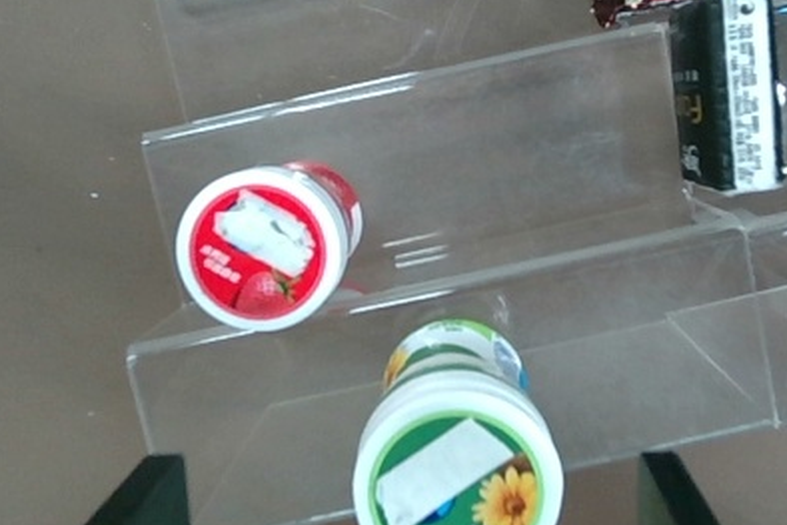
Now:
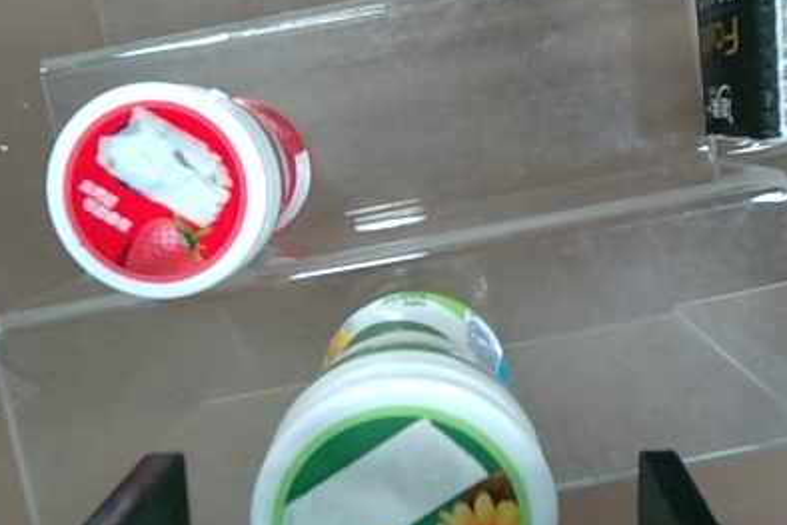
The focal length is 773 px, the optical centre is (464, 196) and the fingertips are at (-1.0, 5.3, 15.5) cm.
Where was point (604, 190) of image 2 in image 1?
[599, 228]
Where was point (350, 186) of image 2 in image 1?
[394, 229]
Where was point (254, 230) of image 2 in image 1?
[331, 278]
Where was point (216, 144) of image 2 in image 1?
[302, 215]
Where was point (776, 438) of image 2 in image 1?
[737, 425]
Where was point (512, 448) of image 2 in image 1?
[530, 437]
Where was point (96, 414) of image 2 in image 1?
[210, 417]
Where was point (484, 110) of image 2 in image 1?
[501, 164]
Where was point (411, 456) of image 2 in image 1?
[461, 444]
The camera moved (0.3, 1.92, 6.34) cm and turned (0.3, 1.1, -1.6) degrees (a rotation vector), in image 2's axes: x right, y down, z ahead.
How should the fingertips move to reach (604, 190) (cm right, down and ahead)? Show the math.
Match in image 1: (599, 228)
Lens distortion: small
With the camera's turn undone = (599, 228) rotated by (-0.3, -1.1, 1.6) degrees = (583, 235)
Shift in y = 235 - 190 = 45 px
Pixels from centre = 235 - 196 = 39 px
Depth = (focal length · move down - pixels from centre · move ahead) / shift = (773 · 1.92 - 39 · 6.34) / 45 = (1484.16 - 247.26) / 45 = 1236.9 / 45 = 27.5 cm
Right of the camera = (x - centre x) · depth / focal length = (604 - 464) · 27.5 / 773 = 5.0 cm
Down from the camera = (y - centre y) · depth / focal length = (190 - 196) · 27.5 / 773 = -0.2 cm
Offset = (right, down, depth) - fingertips = (5.0, -0.2, 27.5) - (-1.0, 5.3, 15.5) = (6.0, -5.5, 12.0) cm
Would closing now pinch that exact spot? no
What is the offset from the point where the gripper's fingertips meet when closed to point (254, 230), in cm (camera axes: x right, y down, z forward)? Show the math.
Match in image 1: (331, 278)
Lens distortion: small
With the camera's turn undone = (331, 278) rotated by (-0.3, -1.1, 1.6) degrees = (313, 278)
Shift in x = 313 - 254 = 59 px
Pixels from centre = 313 - 464 = -151 px
Depth = (focal length · move right - pixels from centre · move ahead) / shift = (773 · 0.3 - (-151) · 6.34) / 59 = (231.9 - (-957.34)) / 59 = 1189.24 / 59 = 20.2 cm
Right of the camera = (x - centre x) · depth / focal length = (254 - 464) · 20.2 / 773 = -5.5 cm
Down from the camera = (y - centre y) · depth / focal length = (230 - 196) · 20.2 / 773 = 0.9 cm
Offset = (right, down, depth) - fingertips = (-5.5, 0.9, 20.2) - (-1.0, 5.3, 15.5) = (-4.5, -4.4, 4.7) cm
Would closing now pinch that exact spot? no
